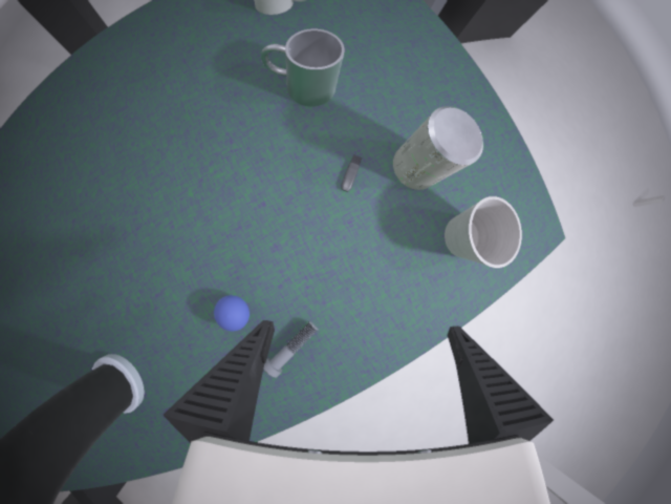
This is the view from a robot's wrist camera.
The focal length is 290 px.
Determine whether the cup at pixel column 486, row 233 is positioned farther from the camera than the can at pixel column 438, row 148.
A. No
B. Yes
B. Yes
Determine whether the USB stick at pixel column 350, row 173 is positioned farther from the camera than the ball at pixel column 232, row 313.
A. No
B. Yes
B. Yes
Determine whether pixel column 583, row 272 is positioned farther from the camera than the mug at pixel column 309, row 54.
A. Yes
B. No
A. Yes
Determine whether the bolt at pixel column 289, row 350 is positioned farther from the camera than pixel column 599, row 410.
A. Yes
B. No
B. No
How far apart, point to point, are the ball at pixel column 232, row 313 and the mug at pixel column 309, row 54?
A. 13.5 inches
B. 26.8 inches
A. 13.5 inches
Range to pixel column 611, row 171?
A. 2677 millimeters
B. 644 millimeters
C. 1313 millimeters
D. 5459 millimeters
C. 1313 millimeters
